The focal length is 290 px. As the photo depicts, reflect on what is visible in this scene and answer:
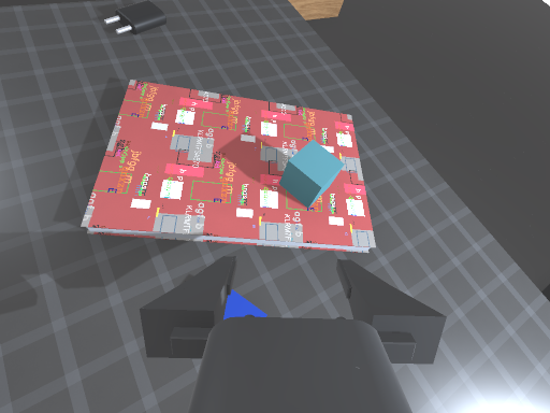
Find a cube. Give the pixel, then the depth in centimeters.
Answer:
[310,173], 22.0 centimeters

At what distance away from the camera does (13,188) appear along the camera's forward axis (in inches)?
8.45

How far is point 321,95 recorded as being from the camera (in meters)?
0.337

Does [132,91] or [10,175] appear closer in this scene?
[10,175]

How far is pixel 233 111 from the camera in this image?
0.914ft

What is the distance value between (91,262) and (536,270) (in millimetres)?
1848

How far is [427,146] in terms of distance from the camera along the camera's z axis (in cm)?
167.0

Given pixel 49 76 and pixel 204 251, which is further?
pixel 49 76

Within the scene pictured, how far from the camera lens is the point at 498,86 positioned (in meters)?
2.159

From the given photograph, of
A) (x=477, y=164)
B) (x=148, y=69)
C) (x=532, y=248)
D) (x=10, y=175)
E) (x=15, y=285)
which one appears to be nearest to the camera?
(x=15, y=285)

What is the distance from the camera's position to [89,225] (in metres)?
0.200

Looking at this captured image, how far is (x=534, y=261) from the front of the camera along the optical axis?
1.430 m

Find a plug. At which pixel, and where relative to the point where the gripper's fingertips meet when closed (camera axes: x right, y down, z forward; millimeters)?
(139, 17), offset (-151, -232, 138)

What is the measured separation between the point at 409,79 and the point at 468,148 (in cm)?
60.7

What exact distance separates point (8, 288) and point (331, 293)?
0.707ft

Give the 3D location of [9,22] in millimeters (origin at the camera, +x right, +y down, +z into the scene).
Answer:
(-262, -182, 291)

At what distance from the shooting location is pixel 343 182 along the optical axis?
26.5 centimetres

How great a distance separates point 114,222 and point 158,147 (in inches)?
2.80

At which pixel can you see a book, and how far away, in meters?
[225, 173], 0.243 meters

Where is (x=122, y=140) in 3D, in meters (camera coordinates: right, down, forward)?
(-0.123, -0.053, 0.238)
